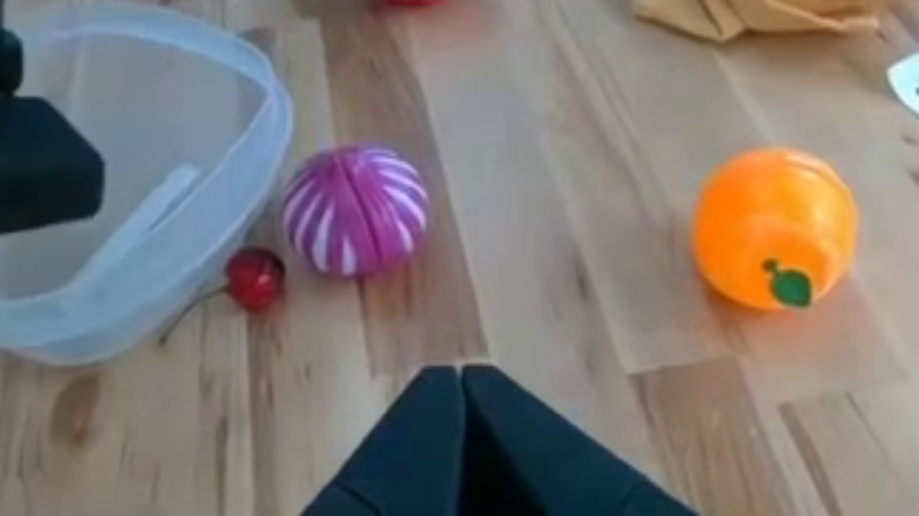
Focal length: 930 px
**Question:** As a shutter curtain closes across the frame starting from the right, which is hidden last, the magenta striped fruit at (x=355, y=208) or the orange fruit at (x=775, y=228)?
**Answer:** The magenta striped fruit

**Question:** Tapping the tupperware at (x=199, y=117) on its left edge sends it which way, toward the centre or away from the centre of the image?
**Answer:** Toward the centre

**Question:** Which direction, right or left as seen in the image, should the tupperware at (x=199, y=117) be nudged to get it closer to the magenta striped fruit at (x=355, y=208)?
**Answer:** Right

